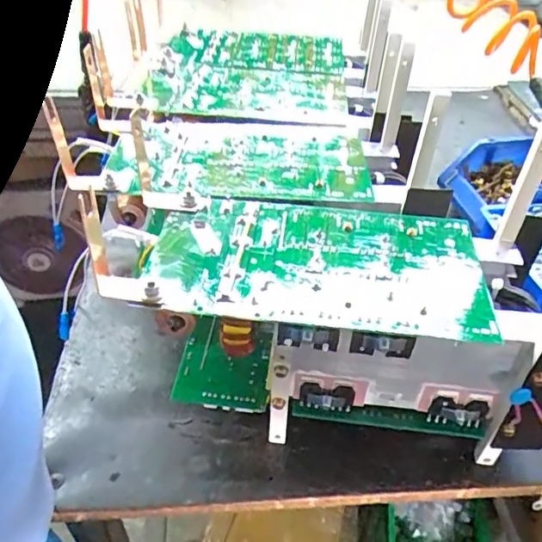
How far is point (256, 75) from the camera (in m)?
0.59
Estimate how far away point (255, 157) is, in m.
0.44
